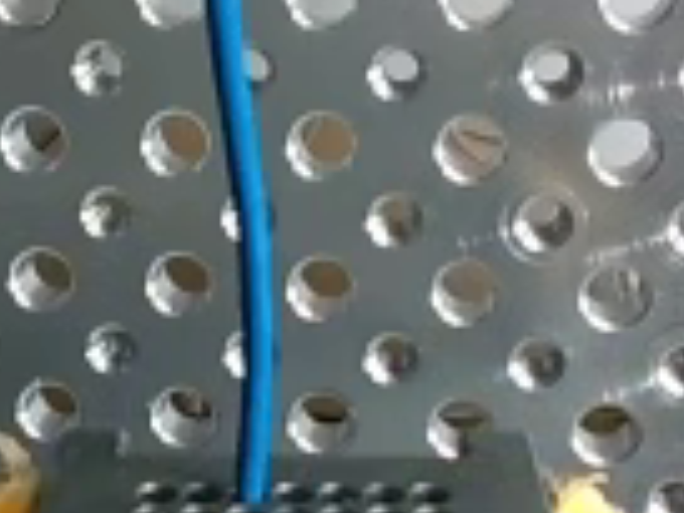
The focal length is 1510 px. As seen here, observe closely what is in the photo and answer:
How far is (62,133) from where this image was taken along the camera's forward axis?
0.680ft

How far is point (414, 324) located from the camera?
0.210 m

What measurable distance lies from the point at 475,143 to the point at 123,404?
63 mm

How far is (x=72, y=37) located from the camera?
0.668 ft

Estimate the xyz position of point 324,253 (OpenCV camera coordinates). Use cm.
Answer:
(-0.2, 0.0, 20.8)

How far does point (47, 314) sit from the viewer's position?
0.214 m

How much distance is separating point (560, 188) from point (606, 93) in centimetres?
1.4

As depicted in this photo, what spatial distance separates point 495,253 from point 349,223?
0.020 m

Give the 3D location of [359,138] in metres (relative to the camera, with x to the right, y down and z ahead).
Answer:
(0.002, -0.016, 0.204)

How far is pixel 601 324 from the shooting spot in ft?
0.685

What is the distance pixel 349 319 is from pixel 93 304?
0.120 feet

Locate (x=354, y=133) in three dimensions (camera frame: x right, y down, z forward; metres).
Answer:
(0.002, -0.017, 0.204)

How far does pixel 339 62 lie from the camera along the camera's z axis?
202mm

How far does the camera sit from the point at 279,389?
214 mm

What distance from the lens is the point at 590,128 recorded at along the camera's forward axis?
201mm

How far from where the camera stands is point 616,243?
0.675 ft

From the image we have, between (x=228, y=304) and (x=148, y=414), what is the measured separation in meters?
0.021
